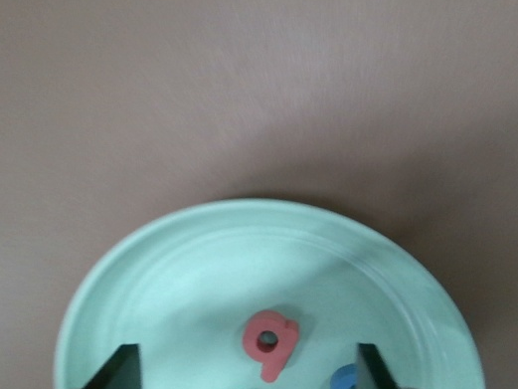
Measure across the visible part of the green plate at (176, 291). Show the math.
Physical span ≈ 17.6 cm
Opposite edges: (64, 320), (462, 320)
Apparent span = 462 - 64 = 398 px
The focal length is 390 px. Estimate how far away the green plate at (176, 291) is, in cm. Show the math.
Distance = focal length · physical span / apparent span = 390 · 17.6 / 398 = 17.2 cm
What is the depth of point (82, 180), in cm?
19.2
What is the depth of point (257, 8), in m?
0.168
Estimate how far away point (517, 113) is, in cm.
16.6
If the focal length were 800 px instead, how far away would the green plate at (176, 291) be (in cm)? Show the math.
Distance = focal length · physical span / apparent span = 800 · 17.6 / 398 = 35.4 cm
